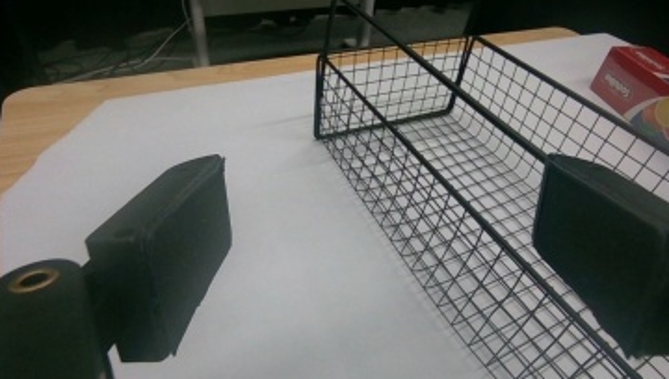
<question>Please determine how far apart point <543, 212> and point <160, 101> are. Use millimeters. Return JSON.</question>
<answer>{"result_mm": 360}</answer>
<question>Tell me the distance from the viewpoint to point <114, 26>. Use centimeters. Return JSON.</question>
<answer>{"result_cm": 191}</answer>
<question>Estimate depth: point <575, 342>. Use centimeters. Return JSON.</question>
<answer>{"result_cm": 22}</answer>
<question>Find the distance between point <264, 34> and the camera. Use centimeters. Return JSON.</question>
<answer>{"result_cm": 213}</answer>
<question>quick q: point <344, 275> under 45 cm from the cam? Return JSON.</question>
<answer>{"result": true}</answer>
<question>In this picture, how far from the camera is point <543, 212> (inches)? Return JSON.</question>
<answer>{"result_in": 4}</answer>
